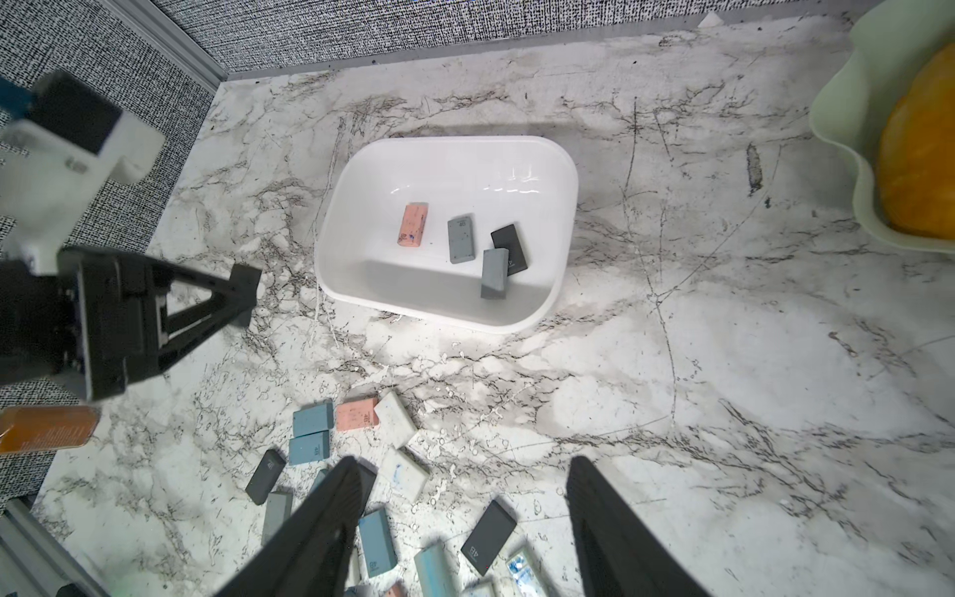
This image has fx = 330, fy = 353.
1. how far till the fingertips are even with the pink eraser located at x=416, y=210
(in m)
About 0.321 m along the axis.
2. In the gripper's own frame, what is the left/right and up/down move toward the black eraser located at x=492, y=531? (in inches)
It's 0.8 in to the right and 7.8 in down in the gripper's frame.
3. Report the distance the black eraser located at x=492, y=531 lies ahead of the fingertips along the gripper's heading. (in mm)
Around 99 mm to go.
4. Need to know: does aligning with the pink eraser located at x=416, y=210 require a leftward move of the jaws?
yes
